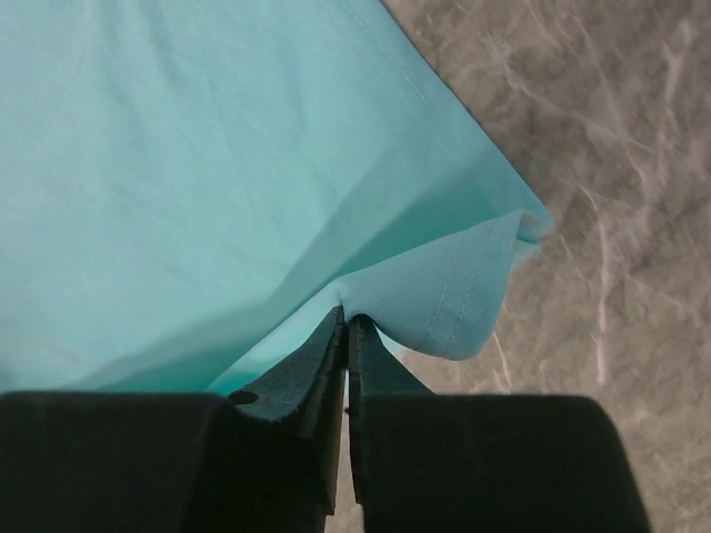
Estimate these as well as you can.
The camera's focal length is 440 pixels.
Say whether pixel (536, 239) is located less than 8 cm from the camera that shot this.
(A) Yes
(B) No
Answer: B
What is the depth value of pixel (61, 74)?
(A) 20.6 cm
(B) 9.4 cm
(C) 45.0 cm
Answer: A
how about pixel (310, 253), is it farther than 13 cm from the camera
(A) Yes
(B) No
Answer: A
I need the actual distance from pixel (536, 239) to pixel (553, 232), not the on-screen one.
Answer: 0.8 cm
What's the distance from my viewpoint to pixel (369, 244)?
(A) 75.5 cm
(B) 10.8 cm
(C) 20.6 cm
(D) 39.5 cm
Answer: C
depth of pixel (264, 202)
(A) 163.7 cm
(B) 82.4 cm
(C) 41.5 cm
(D) 20.9 cm
Answer: D
Let me know the depth of pixel (553, 232).
(A) 10.0 cm
(B) 18.8 cm
Answer: B
